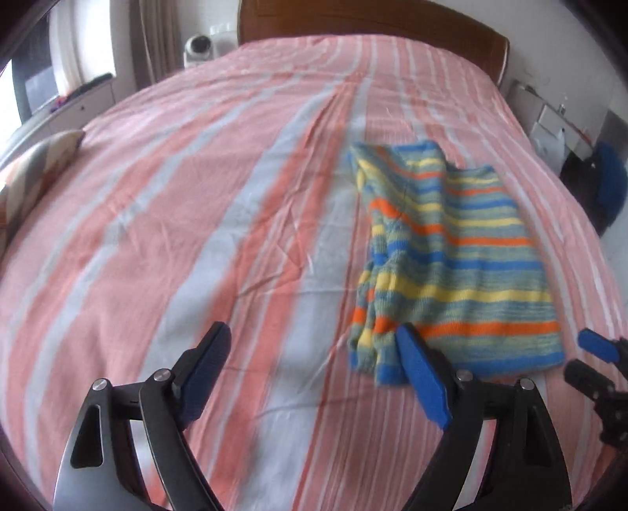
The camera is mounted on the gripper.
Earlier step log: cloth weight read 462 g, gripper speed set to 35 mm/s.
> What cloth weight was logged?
462 g
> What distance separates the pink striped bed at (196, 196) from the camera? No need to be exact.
Approximately 8 in
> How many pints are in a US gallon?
8 pints
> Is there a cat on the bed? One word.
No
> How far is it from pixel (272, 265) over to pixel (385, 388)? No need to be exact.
Approximately 4 in
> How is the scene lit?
By bright daylight from the left
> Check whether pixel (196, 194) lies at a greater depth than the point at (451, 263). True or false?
True
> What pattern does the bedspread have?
It has stripes in pink, white and orange tones.
